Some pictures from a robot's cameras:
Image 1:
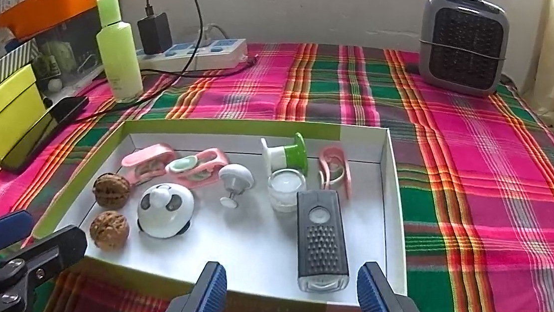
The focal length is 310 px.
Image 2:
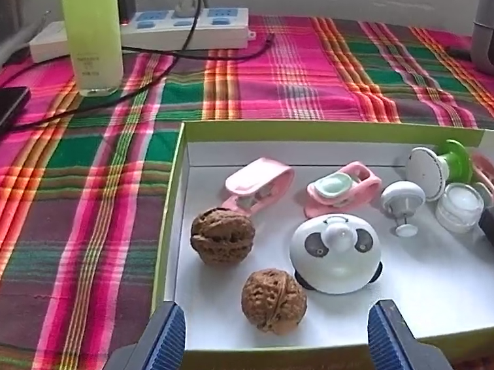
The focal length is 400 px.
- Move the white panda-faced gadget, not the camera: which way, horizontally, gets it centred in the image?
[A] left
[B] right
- A
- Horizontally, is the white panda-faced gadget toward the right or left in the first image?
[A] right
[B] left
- B
